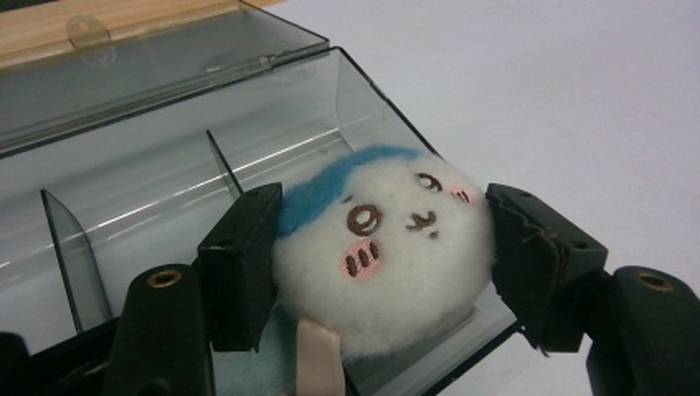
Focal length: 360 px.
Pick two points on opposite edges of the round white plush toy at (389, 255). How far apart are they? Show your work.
True size ~ 3.7 cm
Edges: (337, 199), (453, 323)
Size in the image = sqrt((453 - 337)**2 + (323 - 199)**2) = 170 px
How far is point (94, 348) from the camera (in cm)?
6.1
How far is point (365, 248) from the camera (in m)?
0.07
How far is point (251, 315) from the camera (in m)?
0.07
